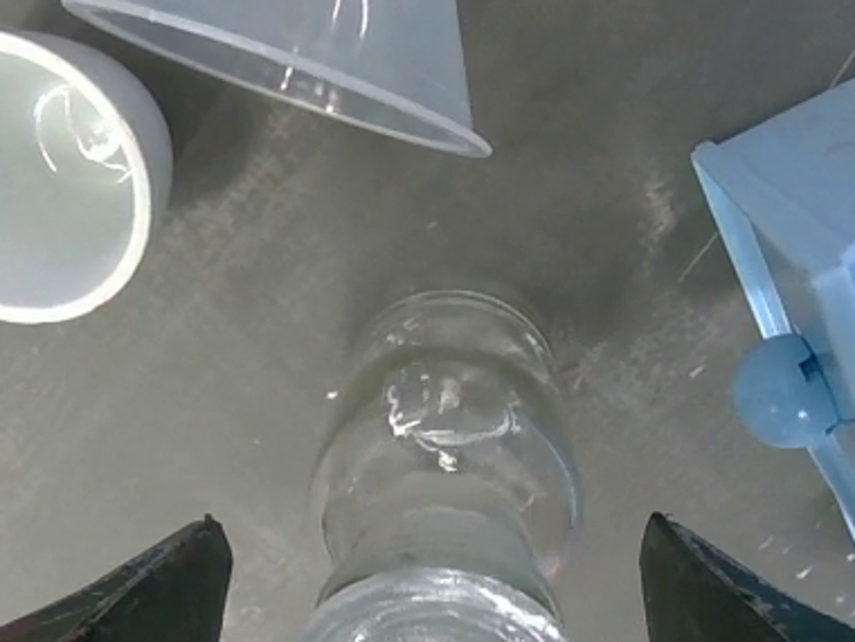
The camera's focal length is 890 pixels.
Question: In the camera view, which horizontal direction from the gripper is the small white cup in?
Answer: Left

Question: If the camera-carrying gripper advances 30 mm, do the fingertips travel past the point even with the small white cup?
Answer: No

